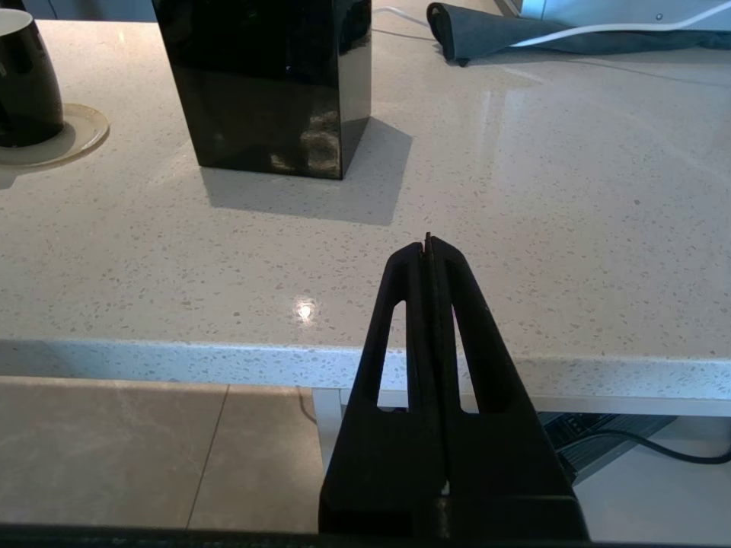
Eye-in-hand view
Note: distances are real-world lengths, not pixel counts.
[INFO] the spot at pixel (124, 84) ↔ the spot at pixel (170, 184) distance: 23.6cm
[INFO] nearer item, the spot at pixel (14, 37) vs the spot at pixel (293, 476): the spot at pixel (14, 37)
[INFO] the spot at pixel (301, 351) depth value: 27.0cm
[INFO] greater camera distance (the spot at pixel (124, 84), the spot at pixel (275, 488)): the spot at pixel (275, 488)
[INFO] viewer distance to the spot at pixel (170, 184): 39.8cm
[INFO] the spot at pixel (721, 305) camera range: 28.3cm
